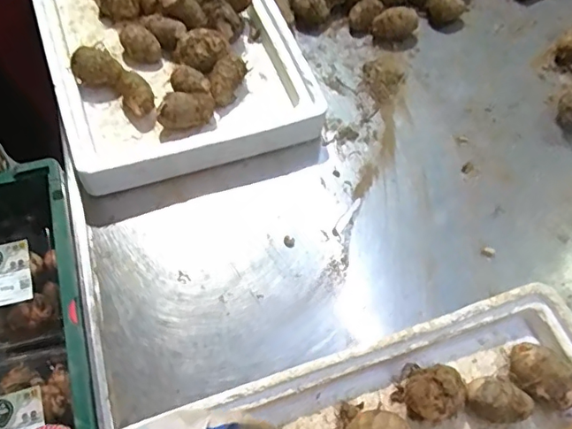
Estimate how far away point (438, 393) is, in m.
0.455
